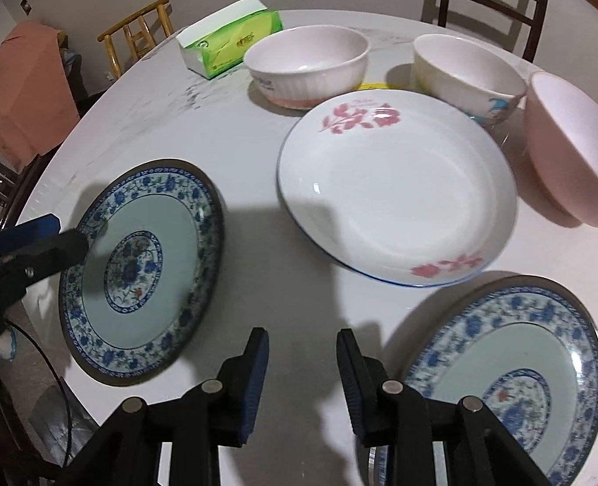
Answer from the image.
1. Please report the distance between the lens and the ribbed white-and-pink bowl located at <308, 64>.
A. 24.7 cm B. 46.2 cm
A
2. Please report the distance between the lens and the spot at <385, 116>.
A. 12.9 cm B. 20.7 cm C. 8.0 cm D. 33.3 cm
B
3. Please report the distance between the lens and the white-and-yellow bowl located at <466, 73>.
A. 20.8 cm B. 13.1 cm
A
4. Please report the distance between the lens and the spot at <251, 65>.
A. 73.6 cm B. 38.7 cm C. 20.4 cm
C
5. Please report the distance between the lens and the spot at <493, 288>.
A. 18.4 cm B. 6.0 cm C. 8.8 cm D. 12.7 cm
D
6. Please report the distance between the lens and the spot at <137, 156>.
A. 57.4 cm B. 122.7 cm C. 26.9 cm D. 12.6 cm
C
